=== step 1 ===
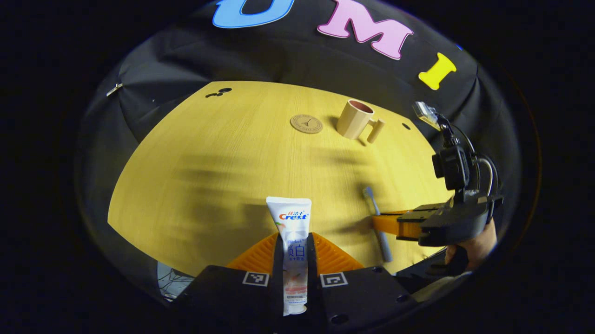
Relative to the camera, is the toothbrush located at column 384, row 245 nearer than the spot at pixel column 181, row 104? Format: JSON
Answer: {"estimate": true}
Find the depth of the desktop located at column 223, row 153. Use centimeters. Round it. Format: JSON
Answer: {"estimate_cm": 26}
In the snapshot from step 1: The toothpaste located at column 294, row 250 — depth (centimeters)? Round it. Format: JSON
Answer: {"estimate_cm": 11}
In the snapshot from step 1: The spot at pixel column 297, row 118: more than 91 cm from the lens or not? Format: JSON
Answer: {"estimate": false}
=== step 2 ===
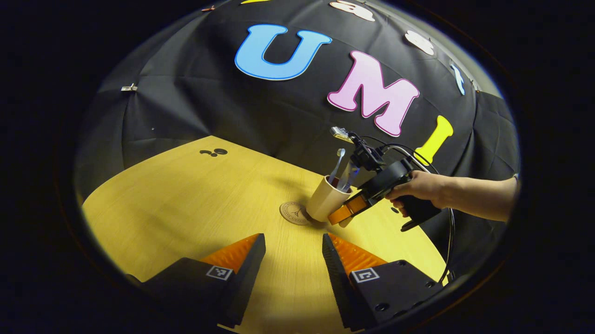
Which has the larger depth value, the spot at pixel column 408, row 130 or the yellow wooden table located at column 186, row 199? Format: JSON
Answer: {"estimate": "spot at pixel column 408, row 130"}
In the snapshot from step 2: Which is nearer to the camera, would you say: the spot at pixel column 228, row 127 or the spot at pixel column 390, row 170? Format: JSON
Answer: {"estimate": "spot at pixel column 390, row 170"}
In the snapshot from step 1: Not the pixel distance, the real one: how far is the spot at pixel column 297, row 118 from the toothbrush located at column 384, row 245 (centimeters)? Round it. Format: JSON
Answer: {"estimate_cm": 39}
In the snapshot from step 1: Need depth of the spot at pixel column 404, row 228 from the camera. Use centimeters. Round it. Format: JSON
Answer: {"estimate_cm": 15}
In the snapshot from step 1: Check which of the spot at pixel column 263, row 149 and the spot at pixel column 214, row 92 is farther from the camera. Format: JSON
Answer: {"estimate": "spot at pixel column 214, row 92"}
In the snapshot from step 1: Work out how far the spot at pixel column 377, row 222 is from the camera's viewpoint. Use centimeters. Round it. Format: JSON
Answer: {"estimate_cm": 21}
